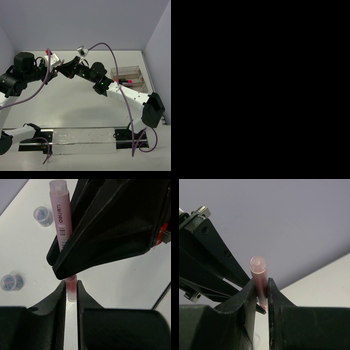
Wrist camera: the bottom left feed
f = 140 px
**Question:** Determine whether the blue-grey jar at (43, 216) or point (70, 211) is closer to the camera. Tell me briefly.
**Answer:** Point (70, 211), it seems.

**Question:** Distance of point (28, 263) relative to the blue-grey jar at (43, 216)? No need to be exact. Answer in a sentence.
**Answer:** They're about 19 centimetres apart.

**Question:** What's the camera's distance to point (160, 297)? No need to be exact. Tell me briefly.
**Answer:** 46 centimetres or so.

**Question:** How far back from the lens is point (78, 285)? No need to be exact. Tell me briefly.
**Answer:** Maybe 12 centimetres.

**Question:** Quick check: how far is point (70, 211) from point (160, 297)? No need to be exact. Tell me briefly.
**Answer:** Best guess: 47 centimetres.

